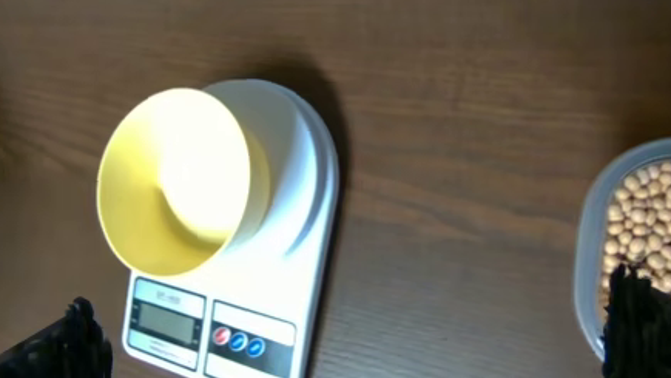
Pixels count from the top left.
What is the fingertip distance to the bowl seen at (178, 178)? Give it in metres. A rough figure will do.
Approx. 0.28 metres.
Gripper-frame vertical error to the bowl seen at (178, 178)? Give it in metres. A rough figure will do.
0.09 metres down.
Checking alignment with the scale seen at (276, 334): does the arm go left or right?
Left.
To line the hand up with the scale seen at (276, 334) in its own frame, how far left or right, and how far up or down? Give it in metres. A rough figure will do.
0.04 metres left and 0.17 metres down.
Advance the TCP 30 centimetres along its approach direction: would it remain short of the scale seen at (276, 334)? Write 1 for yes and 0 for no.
0
